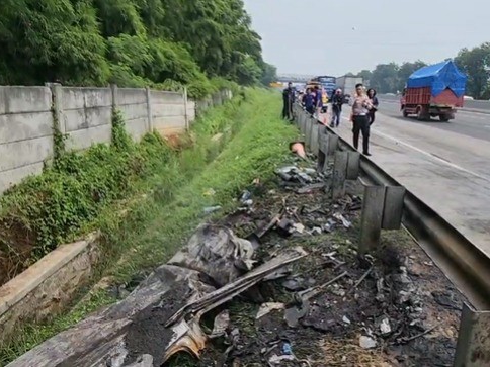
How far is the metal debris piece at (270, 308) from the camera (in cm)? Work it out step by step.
Endpoints: (255, 316), (284, 304)
Actual size ≈ 24.3 cm
Size in pixels = sqrt((284 - 255)^2 + (316 - 304)^2) = 31 px
Focal length ≈ 460 px
Depth = focal length * actual size / size in pixels = 460 * 24.3 / 31 = 360.6 cm
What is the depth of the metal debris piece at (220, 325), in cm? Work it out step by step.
Endpoints: (225, 310), (216, 337)
Actual size ≈ 21.2 cm
Size in pixels = sqrt((225 - 216)^2 + (337 - 310)^2) = 28 px
Depth = focal length * actual size / size in pixels = 460 * 21.2 / 28 = 348.3 cm
